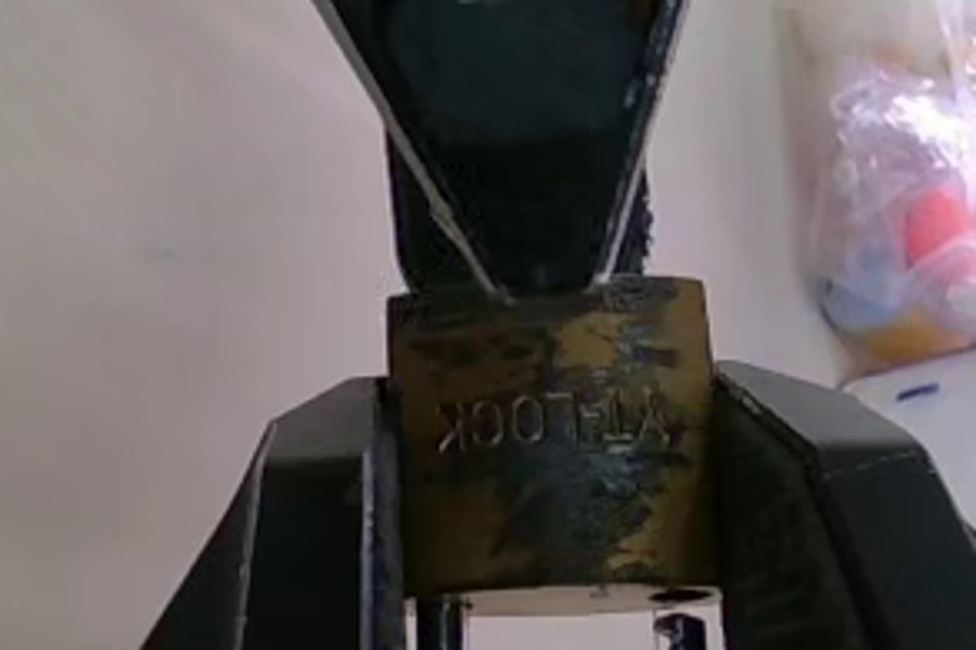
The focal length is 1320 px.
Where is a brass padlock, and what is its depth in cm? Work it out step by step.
Position in the image: (557, 491)
Edges: (404, 454), (710, 439)
Span in pixels = sqrt((710 - 404)^2 + (454 - 439)^2) = 306 px
Actual span: about 2.1 cm
Distance from the camera = focal length * actual span / span in pixels = 1320 * 2.1 / 306 = 9.1 cm
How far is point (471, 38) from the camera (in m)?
0.088
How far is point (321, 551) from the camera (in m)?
0.073
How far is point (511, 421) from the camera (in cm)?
9.0
